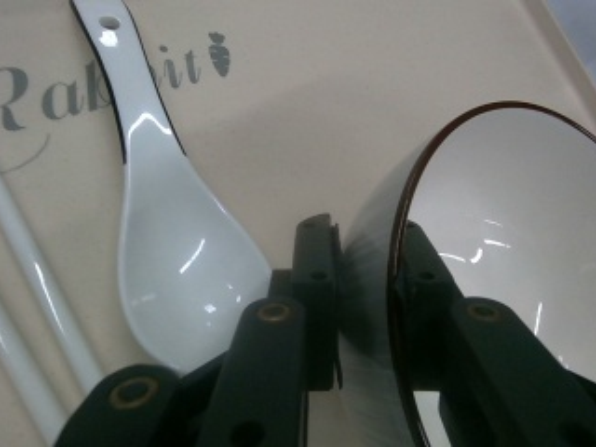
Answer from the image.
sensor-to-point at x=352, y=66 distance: 0.193m
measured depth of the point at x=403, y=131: 0.197m
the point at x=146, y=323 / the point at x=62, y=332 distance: 0.024m
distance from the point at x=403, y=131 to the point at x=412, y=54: 0.050m
